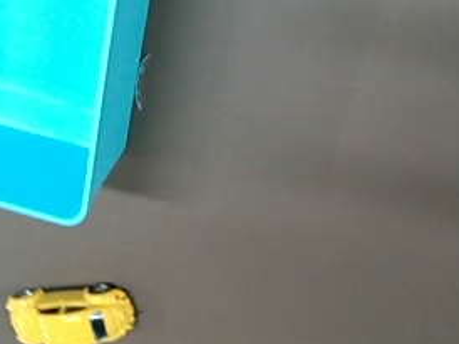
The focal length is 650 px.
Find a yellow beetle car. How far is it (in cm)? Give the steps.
Position in the image: (57, 317)
Opposite edges: (11, 322), (135, 313)
Size in the image = √((135 − 11)² + (322 − 313)²) = 124 px
Actual size ≈ 10.6 cm
Distance from the camera = focal length × actual size ÷ size in the image = 650 × 10.6 ÷ 124 = 55.6 cm
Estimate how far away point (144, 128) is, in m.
0.492
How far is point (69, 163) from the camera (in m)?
0.479
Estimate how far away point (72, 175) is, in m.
0.467
